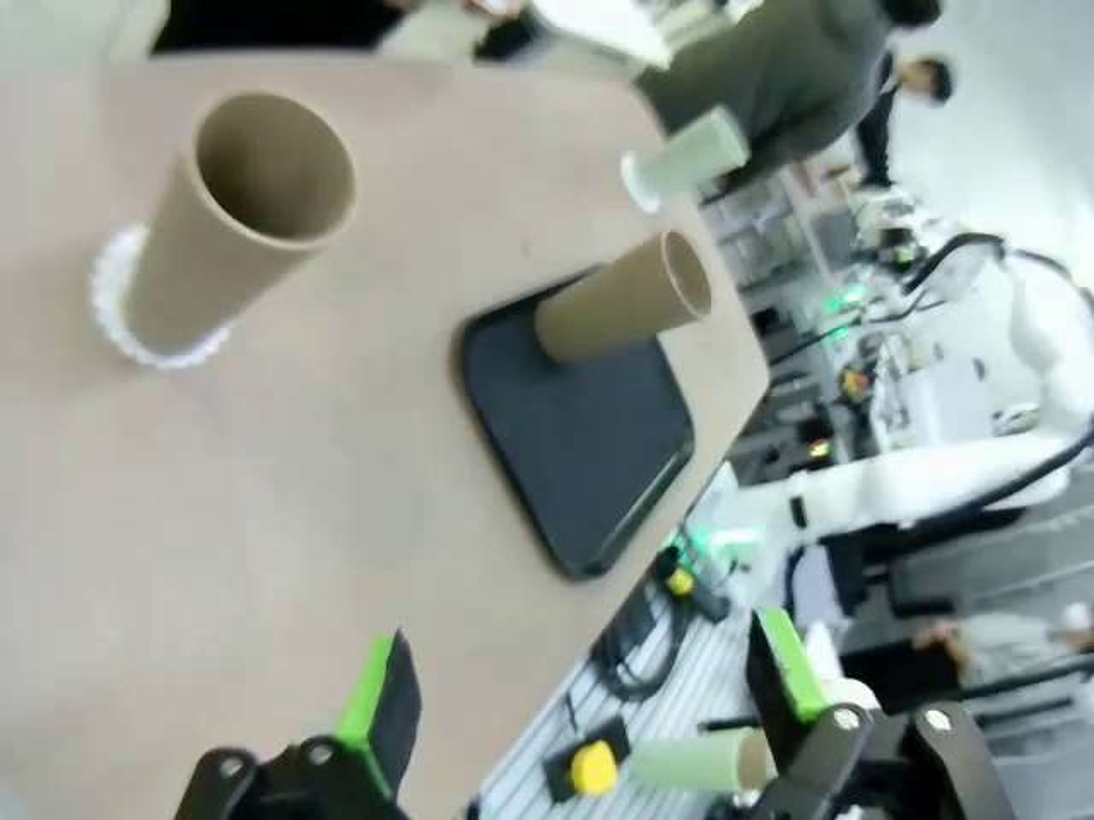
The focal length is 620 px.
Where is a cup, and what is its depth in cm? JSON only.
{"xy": [652, 291], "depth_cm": 46.7}
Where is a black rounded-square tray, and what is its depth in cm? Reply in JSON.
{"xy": [590, 436], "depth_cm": 59.0}
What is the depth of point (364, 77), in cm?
49.5
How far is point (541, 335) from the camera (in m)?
0.563
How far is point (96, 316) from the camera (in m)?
0.304
